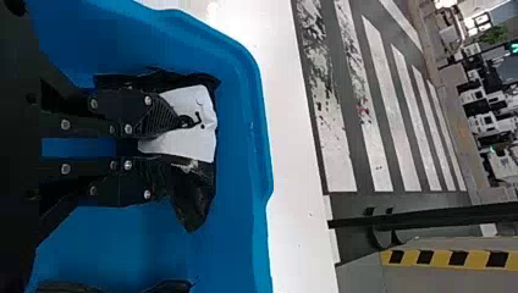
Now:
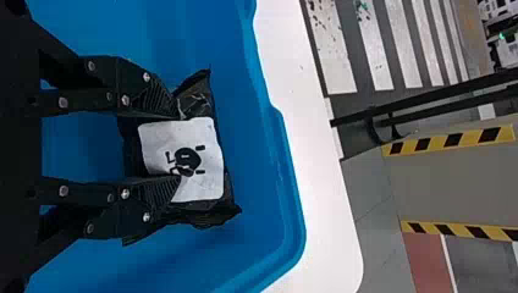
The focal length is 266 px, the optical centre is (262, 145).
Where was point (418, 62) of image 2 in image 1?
[416, 166]
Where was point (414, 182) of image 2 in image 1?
out of view
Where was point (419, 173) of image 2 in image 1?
[422, 291]
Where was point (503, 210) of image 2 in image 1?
out of view
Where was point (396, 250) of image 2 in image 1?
out of view
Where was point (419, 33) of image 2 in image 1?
[417, 139]
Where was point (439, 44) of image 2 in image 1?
[435, 150]
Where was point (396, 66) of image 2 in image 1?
[395, 168]
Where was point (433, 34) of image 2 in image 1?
[429, 141]
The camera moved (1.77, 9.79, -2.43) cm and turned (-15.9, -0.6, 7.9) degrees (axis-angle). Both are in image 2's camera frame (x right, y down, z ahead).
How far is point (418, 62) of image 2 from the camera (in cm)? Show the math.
In image 1: (416, 166)
Lens distortion: small
With the camera's turn undone = (416, 166) rotated by (15.9, 0.6, -7.9) degrees = (420, 69)
Disparity in y = 69 - 62 = 7 px, too small to triangulate
Depth: about 317.4 cm
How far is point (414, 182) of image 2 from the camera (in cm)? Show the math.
In image 1: out of view, so can't triangulate
Depth: about 200.9 cm
